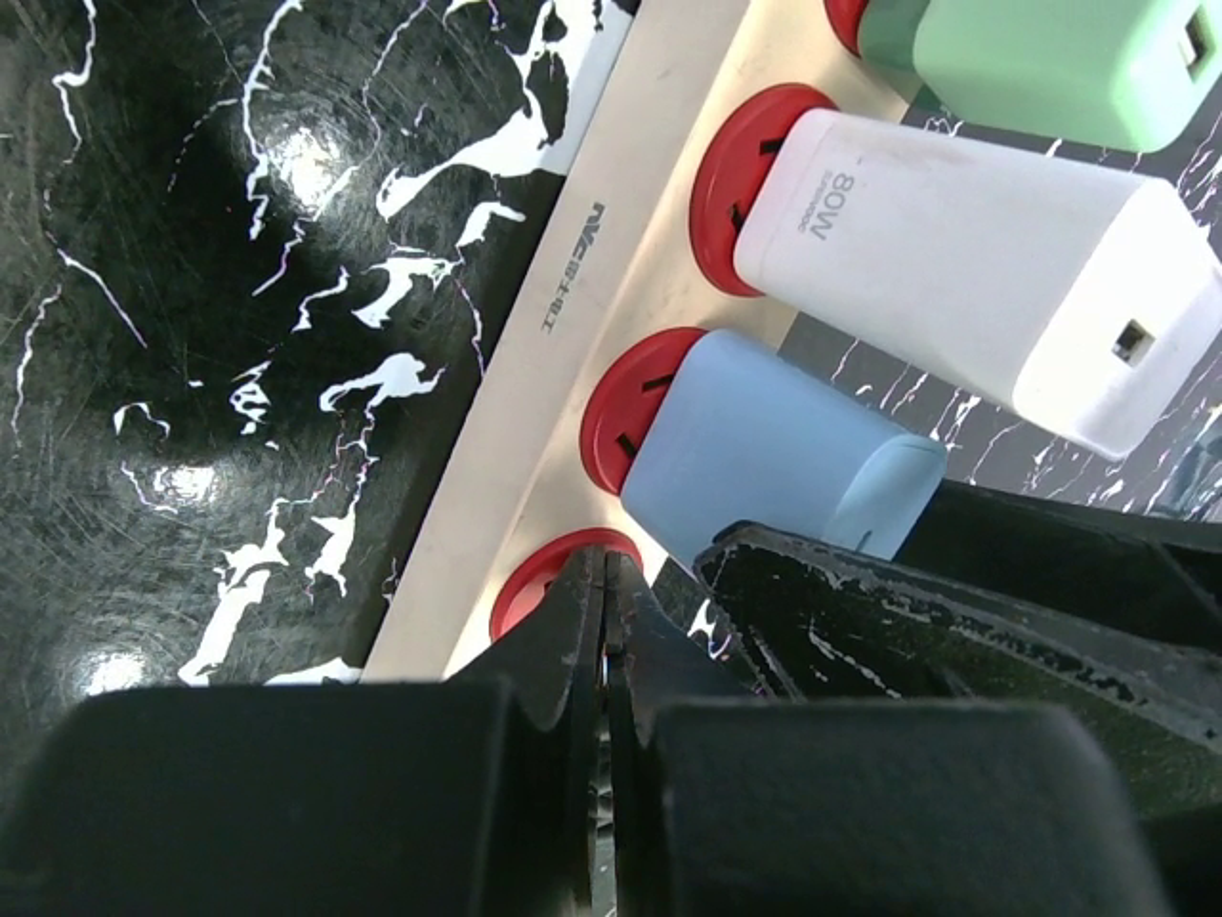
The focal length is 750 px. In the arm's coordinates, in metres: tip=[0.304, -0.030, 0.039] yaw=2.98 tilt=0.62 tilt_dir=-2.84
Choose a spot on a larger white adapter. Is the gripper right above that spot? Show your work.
Larger white adapter: pixel (1051, 285)
Going straight down, the gripper lands at: (524, 475)
Offset right in the picture ≈ 0.030 m
Offset up in the picture ≈ 0.069 m
Picture right, in the arm's axes = (cos(yaw), sin(yaw)) = (cos(2.98), sin(2.98)) = (-0.987, 0.161)
Picture up, in the arm's axes = (-sin(yaw), cos(yaw)) = (-0.161, -0.987)
Move = offset right · picture right + offset up · picture up = 0.030 · (-0.987, 0.161) + 0.069 · (-0.161, -0.987) = (-0.041, -0.063) m
Target = tip + move = (0.304, -0.030) + (-0.041, -0.063) = (0.263, -0.093) m
Length of the move = √((-0.041)² + (-0.063)²) = 0.075 m
Lined up (within 0.02 m)? 0.075 ≥ 0.02, so no
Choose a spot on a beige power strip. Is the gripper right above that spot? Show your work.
Beige power strip: pixel (613, 277)
Going straight down, the gripper lands at: (524, 475)
Offset right in the picture ≈ 0.006 m
Offset up in the picture ≈ 0.055 m
Picture right, in the arm's axes = (cos(yaw), sin(yaw)) = (cos(2.98), sin(2.98)) = (-0.987, 0.161)
Picture up, in the arm's axes = (-sin(yaw), cos(yaw)) = (-0.161, -0.987)
Move = offset right · picture right + offset up · picture up = 0.006 · (-0.987, 0.161) + 0.055 · (-0.161, -0.987) = (-0.015, -0.053) m
Target = tip + move = (0.304, -0.030) + (-0.015, -0.053) = (0.289, -0.083) m
Length of the move = √((-0.015)² + (-0.053)²) = 0.055 m
Lined up (within 0.02 m)? 0.055 ≥ 0.02, so no
